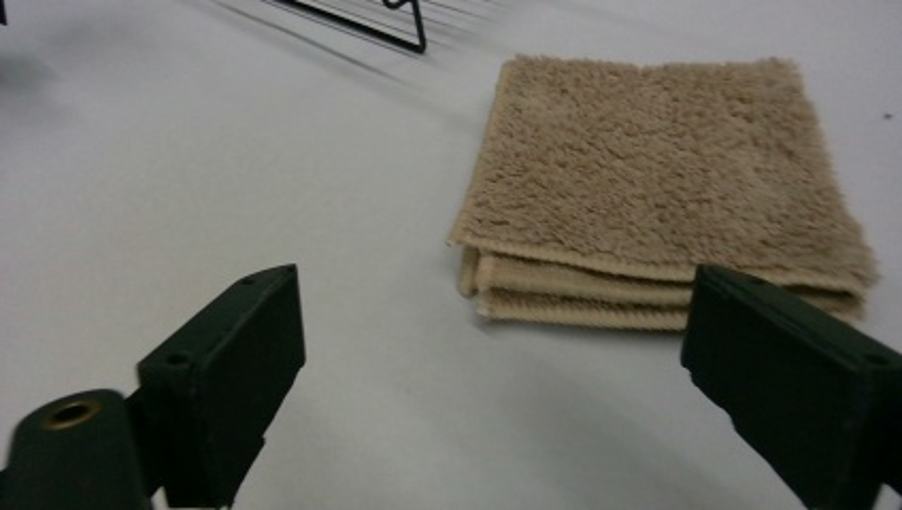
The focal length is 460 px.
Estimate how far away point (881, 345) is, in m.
0.064
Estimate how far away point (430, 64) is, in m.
0.263
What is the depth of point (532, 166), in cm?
17.7
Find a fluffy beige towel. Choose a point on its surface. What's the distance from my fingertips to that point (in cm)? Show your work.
Where the fingertips would meet: at (486, 281), depth ~ 11.2 cm
Fluffy beige towel: at (652, 173), depth ~ 17.2 cm
Ahead = object depth - fingertip depth = 17.2 - 11.2 = 6.0 cm
Right of the fingertips ~ 6.6 cm
Down from the fingertips ~ -3.7 cm
Total distance = sqrt(ahead**2 + right**2 + down**2) = sqrt(6.0**2 + 6.6**2 + (-3.7)**2) = 9.7 cm
